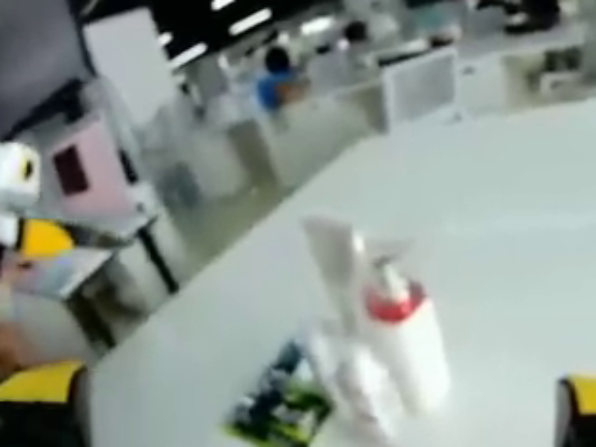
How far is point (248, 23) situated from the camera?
15.887 feet

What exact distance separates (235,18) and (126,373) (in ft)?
17.091

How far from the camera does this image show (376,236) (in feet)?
2.160

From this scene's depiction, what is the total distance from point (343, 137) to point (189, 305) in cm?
227.9

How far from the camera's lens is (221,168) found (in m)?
3.810

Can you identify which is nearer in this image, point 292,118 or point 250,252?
point 250,252

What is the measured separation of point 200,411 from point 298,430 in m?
0.140

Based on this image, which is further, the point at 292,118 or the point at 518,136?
the point at 292,118

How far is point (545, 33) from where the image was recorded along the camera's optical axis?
232.7 cm

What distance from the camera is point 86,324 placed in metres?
1.700

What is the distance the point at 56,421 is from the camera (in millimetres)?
75

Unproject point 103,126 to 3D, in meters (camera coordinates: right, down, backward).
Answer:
(-0.400, -0.191, -0.742)

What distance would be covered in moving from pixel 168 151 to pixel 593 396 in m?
4.273

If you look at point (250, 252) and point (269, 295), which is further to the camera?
point (250, 252)

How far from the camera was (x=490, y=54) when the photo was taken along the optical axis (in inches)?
79.72

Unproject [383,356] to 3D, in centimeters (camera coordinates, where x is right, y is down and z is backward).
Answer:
(6.4, 10.3, -29.5)

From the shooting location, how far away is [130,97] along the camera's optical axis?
13.426 feet
